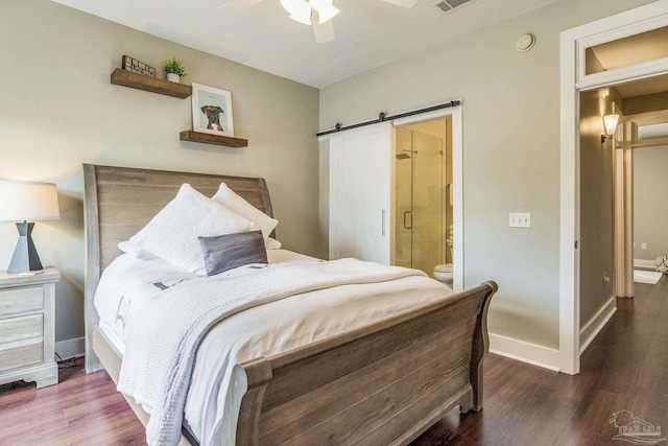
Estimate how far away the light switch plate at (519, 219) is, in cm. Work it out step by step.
Opposite edges: (508, 220), (530, 220)
Real size ≈ 17.8 cm
Size in the image = 530 - 508 = 22 px
Focal length ≈ 350 px
Depth = focal length * real size / size in the image = 350 * 17.8 / 22 = 283.2 cm
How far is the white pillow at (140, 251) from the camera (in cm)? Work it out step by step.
Opposite edges: (119, 242), (156, 259)
Real size ≈ 30.0 cm
Size in the image = sqrt((156 - 119)^2 + (259 - 242)^2) = 41 px
Depth = focal length * real size / size in the image = 350 * 30.0 / 41 = 256.1 cm
